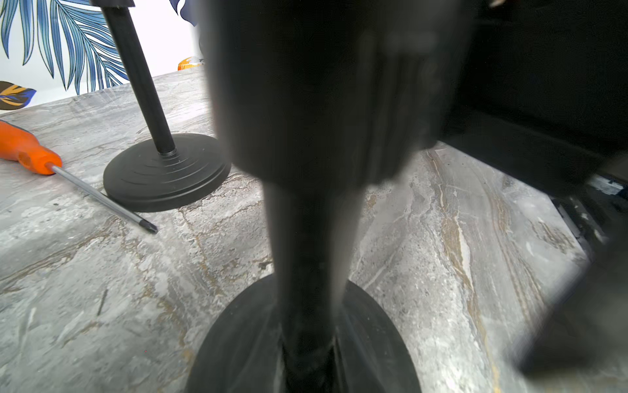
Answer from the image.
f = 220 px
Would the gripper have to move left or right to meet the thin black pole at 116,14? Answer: left
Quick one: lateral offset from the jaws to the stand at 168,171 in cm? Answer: 13.2 to the left
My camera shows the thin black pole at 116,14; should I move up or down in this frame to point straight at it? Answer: up
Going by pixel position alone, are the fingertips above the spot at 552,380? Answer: yes
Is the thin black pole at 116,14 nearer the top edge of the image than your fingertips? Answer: yes
